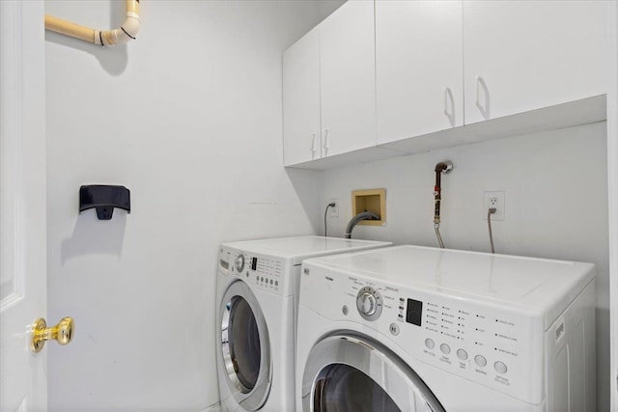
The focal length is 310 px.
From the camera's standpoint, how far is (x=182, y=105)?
1.49 metres

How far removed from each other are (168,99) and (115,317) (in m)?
0.99

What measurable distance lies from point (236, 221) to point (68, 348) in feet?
2.77

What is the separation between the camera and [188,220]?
1.49 meters

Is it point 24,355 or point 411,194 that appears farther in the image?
point 411,194

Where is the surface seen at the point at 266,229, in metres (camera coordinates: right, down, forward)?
(-0.24, 0.13, 1.75)

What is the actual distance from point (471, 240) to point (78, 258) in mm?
1582

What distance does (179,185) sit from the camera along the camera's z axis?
147cm

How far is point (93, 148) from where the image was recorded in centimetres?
126

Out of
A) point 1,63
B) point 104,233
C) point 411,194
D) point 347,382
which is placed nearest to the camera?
point 1,63

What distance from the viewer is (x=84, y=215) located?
4.05ft

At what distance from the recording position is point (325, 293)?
0.90 metres

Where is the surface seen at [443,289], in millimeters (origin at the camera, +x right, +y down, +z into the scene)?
(295, 184, 682)

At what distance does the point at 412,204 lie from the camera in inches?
59.2

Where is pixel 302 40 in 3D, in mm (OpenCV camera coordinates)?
(-33, -885, 1661)

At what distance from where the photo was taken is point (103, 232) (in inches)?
50.3

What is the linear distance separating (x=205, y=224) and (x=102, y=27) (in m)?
0.93

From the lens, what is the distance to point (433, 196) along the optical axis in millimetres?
1428

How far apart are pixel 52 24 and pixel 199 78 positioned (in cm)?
57

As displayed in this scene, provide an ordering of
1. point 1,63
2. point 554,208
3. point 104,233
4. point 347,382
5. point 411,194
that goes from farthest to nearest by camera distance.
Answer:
1. point 411,194
2. point 104,233
3. point 554,208
4. point 347,382
5. point 1,63

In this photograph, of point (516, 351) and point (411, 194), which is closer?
point (516, 351)

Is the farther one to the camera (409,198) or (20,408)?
(409,198)

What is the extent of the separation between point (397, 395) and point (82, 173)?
1.34 m
